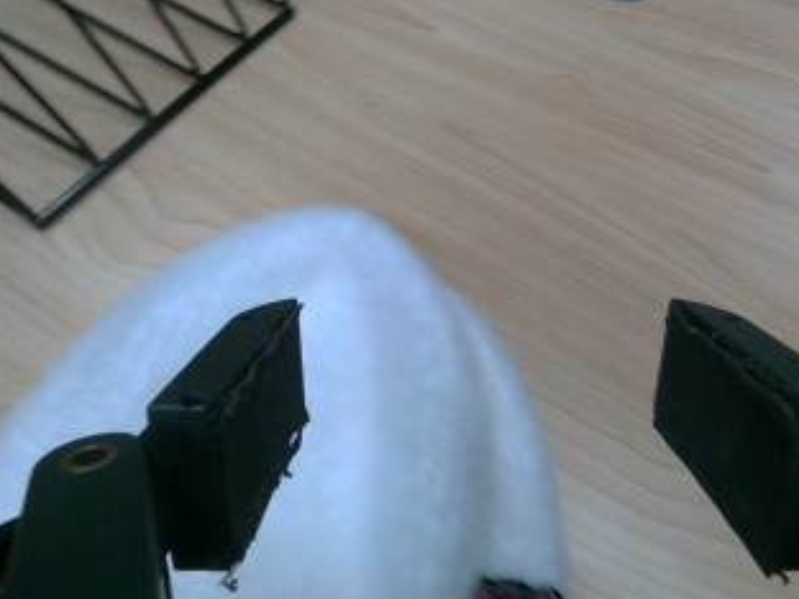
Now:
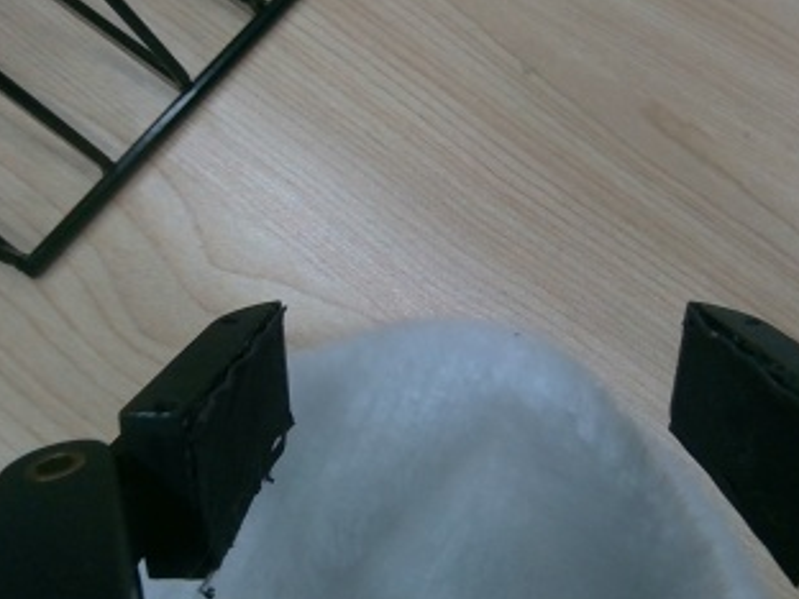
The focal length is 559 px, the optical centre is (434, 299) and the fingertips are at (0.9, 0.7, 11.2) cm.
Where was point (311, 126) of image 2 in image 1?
[230, 140]
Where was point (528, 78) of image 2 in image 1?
[368, 110]
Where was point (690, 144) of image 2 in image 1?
[471, 140]
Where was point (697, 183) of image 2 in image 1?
[477, 160]
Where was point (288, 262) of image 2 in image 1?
[214, 214]
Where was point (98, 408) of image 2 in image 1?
[82, 304]
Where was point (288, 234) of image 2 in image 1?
[214, 198]
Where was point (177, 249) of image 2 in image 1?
[141, 210]
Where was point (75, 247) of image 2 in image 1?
[71, 212]
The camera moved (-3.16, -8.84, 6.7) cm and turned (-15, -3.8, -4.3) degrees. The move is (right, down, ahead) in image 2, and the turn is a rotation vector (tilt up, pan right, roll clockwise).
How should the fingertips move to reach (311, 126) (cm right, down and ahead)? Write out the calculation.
In image 1: (230, 140)
Lens distortion: small
Corrected for the turn = (230, 140) rotated by (15, 3.8, 4.3) degrees = (269, -45)
Shift in y = -45 - 126 = -171 px
Pixels from centre = -45 - 299 = -344 px
Depth = (focal length * move down - pixels from centre * move ahead) / shift = (559 * (-8.84) - (-344) * 6.7) / (-171) = (-4941.56 - (-2304.8)) / (-171) = -2636.76 / (-171) = 15.4 cm
Right of the camera = (x - centre x) * depth / focal length = (311 - 434) * 15.4 / 559 = -3.4 cm
Down from the camera = (y - centre y) * depth / focal length = (126 - 299) * 15.4 / 559 = -4.8 cm
From the fingertips = (right, down, depth) - fingertips = (-3.4, -4.8, 15.4) - (0.9, 0.7, 11.2) = (-4.3, -5.5, 4.2) cm
Is that point where the fingertips would close? no
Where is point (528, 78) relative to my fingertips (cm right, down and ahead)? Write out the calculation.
In image 1: (368, 110)
Lens distortion: small
Corrected for the turn = (368, 110) rotated by (15, 3.8, 4.3) degrees = (421, -76)
Shift in y = -76 - 78 = -154 px
Pixels from centre = -76 - 299 = -375 px
Depth = (focal length * move down - pixels from centre * move ahead) / shift = (559 * (-8.84) - (-375) * 6.7) / (-154) = (-4941.56 - (-2512.5)) / (-154) = -2429.06 / (-154) = 15.8 cm
Right of the camera = (x - centre x) * depth / focal length = (528 - 434) * 15.8 / 559 = 2.7 cm
Down from the camera = (y - centre y) * depth / focal length = (78 - 299) * 15.8 / 559 = -6.2 cm
From the fingertips = (right, down, depth) - fingertips = (2.7, -6.2, 15.8) - (0.9, 0.7, 11.2) = (1.8, -6.9, 4.6) cm
Is that point where the fingertips would close? no
